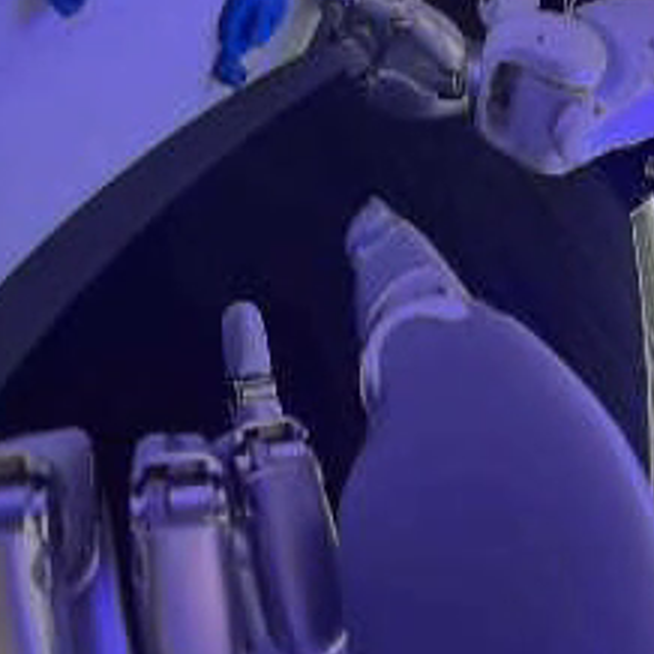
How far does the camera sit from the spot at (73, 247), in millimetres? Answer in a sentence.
In camera coordinates, the spot at (73, 247) has a depth of 275 mm.

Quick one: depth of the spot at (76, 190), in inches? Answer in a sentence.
The spot at (76, 190) has a depth from the camera of 8.6 in.

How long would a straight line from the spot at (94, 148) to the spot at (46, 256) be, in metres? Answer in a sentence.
The spot at (46, 256) lies at a distance from the spot at (94, 148) of about 0.080 m.

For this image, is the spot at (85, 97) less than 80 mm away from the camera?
no

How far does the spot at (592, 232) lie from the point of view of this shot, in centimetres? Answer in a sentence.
Looking through the camera, the spot at (592, 232) is about 176.5 cm away.

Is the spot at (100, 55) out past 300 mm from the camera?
no

